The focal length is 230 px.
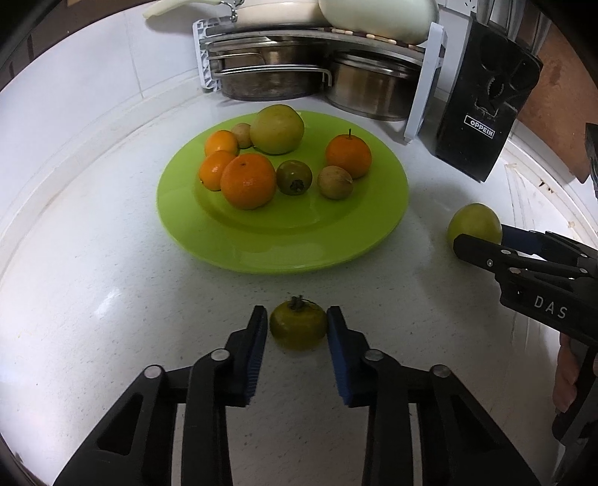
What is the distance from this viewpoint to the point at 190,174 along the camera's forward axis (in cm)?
18.4

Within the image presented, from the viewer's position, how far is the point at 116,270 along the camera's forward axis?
14.4cm

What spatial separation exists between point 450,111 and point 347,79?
14.7cm

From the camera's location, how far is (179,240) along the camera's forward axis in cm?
13.8

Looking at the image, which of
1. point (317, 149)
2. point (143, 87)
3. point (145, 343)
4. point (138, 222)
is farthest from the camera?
point (143, 87)

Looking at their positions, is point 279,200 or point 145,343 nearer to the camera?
point 145,343

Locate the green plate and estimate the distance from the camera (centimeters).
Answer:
(284, 254), 13.7 centimeters

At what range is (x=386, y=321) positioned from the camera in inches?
5.11

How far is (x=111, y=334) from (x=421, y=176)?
0.314 metres

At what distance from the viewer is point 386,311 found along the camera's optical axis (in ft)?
0.437

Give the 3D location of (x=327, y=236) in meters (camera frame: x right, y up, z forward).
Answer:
(0.020, 0.011, 0.148)

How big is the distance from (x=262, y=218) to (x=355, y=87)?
0.247 metres

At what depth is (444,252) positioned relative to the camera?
158mm

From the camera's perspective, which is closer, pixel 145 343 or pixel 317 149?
pixel 145 343

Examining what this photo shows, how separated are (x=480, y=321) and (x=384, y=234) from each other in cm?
10.4

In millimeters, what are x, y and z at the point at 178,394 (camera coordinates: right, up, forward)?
(-42, -50, 62)

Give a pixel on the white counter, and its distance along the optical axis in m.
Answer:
[112,262], 0.148 m

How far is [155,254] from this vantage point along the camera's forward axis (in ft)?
0.504

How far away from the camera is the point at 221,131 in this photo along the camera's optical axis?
0.188m
